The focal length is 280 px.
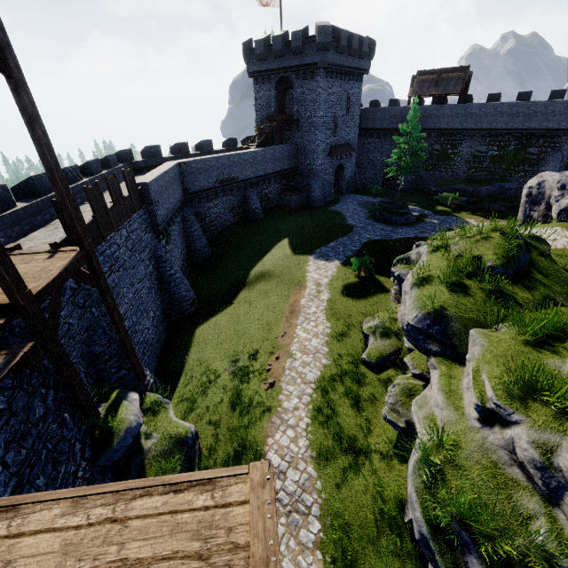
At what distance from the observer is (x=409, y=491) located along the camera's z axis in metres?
6.16

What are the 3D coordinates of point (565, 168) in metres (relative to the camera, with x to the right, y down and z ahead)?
(30.70, -12.62, 30.94)

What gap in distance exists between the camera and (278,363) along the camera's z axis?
43.3 ft

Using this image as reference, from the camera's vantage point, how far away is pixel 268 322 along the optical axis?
1711 cm

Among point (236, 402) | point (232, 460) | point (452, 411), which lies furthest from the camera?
point (236, 402)

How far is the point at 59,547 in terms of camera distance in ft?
10.4

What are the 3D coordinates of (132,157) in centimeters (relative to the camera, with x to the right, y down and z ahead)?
(-1302, -1088, 2444)

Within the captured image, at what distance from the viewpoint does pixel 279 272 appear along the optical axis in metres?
21.7

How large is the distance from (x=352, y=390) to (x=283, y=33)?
35.1m

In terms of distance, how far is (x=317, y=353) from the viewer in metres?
13.3

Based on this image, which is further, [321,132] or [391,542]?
[321,132]

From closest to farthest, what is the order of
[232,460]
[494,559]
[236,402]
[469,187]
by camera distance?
[494,559], [232,460], [236,402], [469,187]

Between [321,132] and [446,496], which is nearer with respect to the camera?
[446,496]

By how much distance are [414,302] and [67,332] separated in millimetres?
11673

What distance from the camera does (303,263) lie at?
71.9ft

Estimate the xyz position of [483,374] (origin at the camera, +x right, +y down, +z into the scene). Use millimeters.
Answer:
(4659, 2127, 6641)

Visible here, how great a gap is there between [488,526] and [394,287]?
1222 centimetres

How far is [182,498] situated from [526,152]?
1749 inches

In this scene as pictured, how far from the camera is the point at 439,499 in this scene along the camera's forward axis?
5.68m

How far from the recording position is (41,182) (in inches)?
547

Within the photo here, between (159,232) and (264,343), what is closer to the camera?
(264,343)

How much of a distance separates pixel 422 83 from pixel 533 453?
145ft

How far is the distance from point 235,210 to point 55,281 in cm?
2430
